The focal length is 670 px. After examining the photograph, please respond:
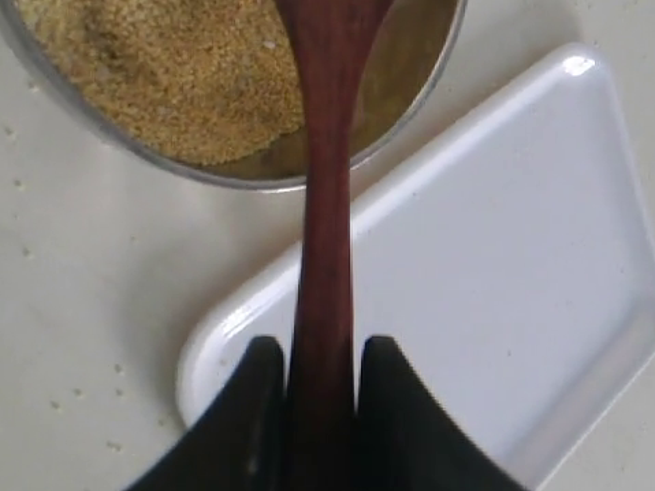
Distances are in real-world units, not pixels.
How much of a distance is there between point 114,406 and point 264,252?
0.07 m

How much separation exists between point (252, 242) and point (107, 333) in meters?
0.06

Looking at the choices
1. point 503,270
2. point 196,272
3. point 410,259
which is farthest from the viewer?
point 503,270

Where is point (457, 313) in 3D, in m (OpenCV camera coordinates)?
(0.061, 0.032, 0.318)

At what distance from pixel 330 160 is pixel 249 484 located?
6.2cm

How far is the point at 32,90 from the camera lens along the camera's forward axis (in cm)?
20.1

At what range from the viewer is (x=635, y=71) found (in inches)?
14.38

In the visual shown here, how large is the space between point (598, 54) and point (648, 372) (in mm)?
203

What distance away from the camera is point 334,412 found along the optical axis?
0.10 m

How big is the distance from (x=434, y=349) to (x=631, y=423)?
0.18 m

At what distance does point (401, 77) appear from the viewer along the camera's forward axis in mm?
204

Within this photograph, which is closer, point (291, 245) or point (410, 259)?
point (291, 245)

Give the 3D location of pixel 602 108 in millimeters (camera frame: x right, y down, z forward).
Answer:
(141, -70, 346)

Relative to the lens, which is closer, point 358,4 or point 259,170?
point 358,4

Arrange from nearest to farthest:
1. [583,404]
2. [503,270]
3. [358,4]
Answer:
[358,4] < [503,270] < [583,404]

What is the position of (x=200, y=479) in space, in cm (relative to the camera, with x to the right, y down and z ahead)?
(-1.4, 2.5, 7.5)

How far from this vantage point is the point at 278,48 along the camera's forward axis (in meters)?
0.20

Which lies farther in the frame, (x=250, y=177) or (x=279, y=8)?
(x=250, y=177)

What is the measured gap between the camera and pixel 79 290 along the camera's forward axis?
22.1 centimetres

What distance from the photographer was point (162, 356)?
0.24m

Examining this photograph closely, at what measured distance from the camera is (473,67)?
0.983 feet

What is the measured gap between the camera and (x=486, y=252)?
322 mm
